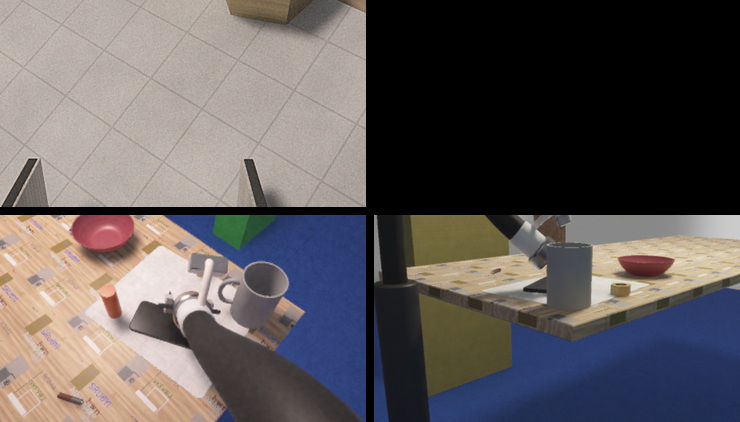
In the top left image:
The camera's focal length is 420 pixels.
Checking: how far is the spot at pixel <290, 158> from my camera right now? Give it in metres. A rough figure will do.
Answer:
0.14 metres.
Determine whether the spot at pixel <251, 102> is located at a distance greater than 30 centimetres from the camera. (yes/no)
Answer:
No.
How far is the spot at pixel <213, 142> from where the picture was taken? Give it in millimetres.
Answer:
149 millimetres.
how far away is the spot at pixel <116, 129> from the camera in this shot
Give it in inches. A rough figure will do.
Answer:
6 inches.
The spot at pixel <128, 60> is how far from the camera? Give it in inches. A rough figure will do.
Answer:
7 inches.
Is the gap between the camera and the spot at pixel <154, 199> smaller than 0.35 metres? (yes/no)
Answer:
Yes.
